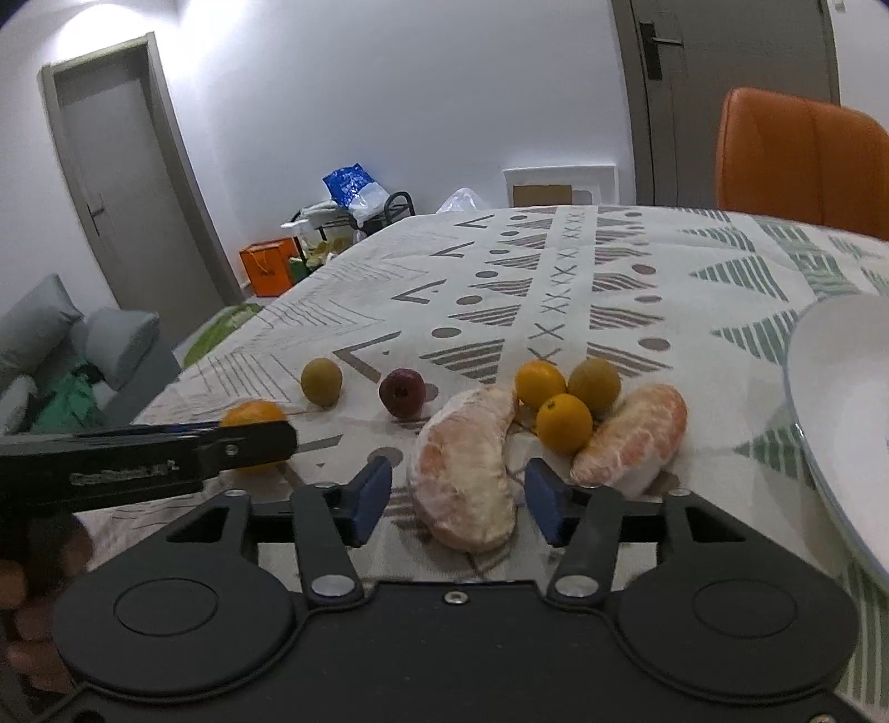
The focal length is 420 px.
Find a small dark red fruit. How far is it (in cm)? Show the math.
Pixel: (403, 390)
Endpoints: (387, 409), (421, 376)
Size in the image = sqrt((421 - 387)^2 + (409 - 376)^2) = 47 px
Physical size ≈ 2.4 cm
Distance = focal length * physical size / size in the image = 420 * 2.4 / 47 = 21.4 cm
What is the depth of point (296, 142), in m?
1.828
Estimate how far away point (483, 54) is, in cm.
128.2
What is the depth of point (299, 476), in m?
0.196
